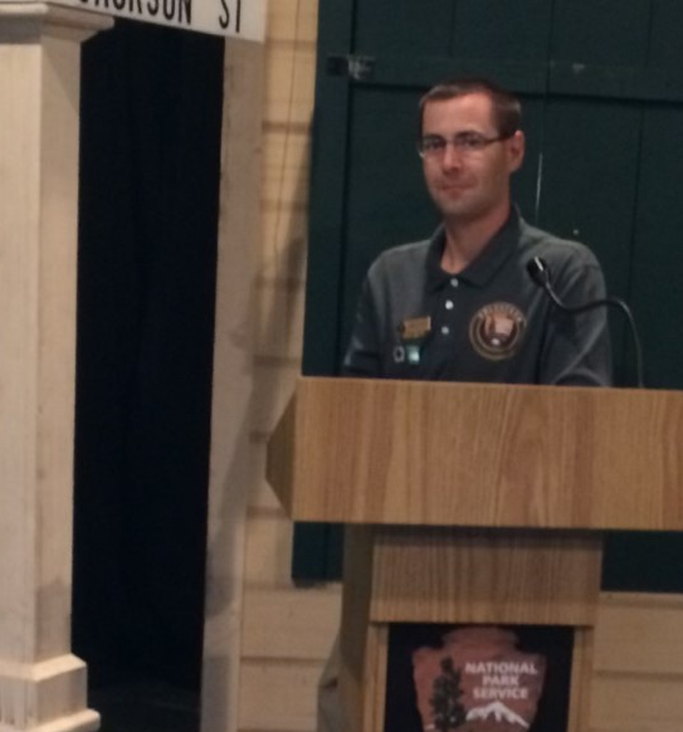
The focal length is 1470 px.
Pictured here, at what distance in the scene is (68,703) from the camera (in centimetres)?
206

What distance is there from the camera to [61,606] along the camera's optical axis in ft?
6.74

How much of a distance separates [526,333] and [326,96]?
693 millimetres

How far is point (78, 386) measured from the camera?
151 inches

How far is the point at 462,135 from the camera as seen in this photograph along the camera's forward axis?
2.10 metres

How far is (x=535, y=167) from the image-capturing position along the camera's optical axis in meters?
2.61

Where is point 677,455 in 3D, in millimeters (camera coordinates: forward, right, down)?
(1873, 433, 116)

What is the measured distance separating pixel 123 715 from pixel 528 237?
2256 mm

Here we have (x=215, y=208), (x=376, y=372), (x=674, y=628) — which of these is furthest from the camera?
(x=215, y=208)

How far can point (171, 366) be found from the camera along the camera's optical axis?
3825mm

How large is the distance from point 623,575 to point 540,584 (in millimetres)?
794

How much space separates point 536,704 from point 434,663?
156 millimetres

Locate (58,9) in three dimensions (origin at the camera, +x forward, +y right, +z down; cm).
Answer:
(189, -36, -45)

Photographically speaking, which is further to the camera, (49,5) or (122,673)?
(122,673)

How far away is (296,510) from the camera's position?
185 centimetres

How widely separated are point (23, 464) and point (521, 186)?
107 cm

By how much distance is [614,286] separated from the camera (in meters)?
2.63

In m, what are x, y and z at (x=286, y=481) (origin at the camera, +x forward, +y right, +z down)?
(1.96, -0.07, 0.15)

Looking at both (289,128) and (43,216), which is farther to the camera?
(289,128)

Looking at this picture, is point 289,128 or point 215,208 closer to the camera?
point 289,128

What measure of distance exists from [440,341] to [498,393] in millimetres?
326

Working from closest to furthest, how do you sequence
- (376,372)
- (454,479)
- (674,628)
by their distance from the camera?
(454,479), (376,372), (674,628)

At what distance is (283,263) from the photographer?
2.65 metres
